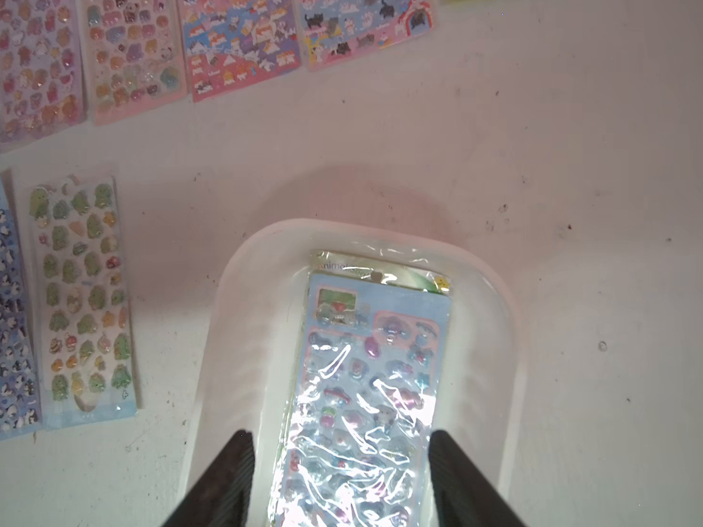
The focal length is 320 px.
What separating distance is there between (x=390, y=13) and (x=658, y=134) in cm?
20.0

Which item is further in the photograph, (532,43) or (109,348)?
(109,348)

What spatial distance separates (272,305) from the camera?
0.243 metres

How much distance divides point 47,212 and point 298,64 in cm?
25.7

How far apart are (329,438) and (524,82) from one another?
27.3 cm

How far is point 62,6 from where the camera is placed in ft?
0.972

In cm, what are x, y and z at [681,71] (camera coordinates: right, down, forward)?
(21.5, -11.7, 21.7)

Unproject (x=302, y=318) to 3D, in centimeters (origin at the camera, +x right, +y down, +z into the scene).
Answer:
(-3.8, 3.9, 23.8)

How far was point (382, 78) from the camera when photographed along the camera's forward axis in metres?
0.245

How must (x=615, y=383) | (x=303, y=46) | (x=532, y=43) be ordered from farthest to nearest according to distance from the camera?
(x=303, y=46)
(x=532, y=43)
(x=615, y=383)

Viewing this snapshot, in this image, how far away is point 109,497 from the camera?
0.816 feet

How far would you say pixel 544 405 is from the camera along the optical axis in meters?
0.212

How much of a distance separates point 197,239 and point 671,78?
1.147ft

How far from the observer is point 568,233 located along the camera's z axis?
0.218m

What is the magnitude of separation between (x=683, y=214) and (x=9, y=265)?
1.739 feet

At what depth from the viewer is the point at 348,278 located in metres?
0.236

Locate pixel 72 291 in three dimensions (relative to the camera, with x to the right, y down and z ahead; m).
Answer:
(-0.243, 0.023, 0.268)

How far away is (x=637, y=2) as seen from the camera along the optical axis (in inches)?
8.83

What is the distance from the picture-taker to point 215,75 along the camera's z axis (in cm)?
26.6

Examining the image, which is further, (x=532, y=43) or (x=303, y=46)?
(x=303, y=46)

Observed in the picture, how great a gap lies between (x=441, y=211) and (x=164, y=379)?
0.247 metres

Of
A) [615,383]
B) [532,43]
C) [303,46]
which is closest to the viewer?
[615,383]

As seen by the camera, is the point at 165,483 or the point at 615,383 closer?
the point at 615,383
